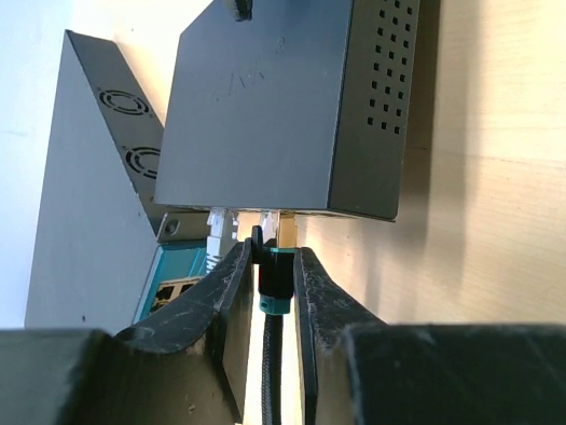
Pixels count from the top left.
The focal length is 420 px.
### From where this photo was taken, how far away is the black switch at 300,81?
around 0.116 meters

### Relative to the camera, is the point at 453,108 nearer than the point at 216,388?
no

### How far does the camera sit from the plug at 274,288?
around 0.126 meters

